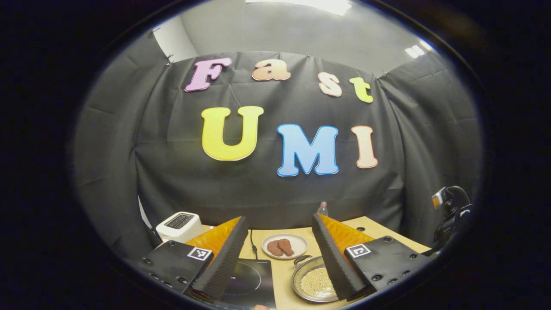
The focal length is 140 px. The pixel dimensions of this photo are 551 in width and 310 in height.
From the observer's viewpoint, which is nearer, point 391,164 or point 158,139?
point 158,139

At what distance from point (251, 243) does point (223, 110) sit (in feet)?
2.47

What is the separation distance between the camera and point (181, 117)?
612mm

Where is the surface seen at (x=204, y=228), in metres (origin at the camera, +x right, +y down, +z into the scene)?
(-0.389, 0.452, 0.593)

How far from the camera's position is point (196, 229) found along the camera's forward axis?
42.5 cm

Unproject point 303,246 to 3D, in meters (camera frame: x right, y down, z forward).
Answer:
(0.126, 0.447, 0.476)

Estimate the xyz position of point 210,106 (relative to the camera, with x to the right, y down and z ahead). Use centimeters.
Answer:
(-34.2, -30.4, 63.3)

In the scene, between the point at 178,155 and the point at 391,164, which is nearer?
the point at 178,155

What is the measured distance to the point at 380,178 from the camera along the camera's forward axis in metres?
0.69

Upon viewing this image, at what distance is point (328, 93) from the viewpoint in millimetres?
709

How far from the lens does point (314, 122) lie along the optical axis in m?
0.68

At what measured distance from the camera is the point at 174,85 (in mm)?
608

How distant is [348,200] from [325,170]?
0.26 m

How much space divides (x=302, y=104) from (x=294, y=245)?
0.79 meters

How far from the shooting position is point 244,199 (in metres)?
0.66

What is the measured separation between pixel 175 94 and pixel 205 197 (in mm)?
734

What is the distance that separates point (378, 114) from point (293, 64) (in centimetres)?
70.6

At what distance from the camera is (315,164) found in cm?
68.5

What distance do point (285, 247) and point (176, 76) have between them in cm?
132.0

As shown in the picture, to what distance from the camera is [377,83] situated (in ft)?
2.44
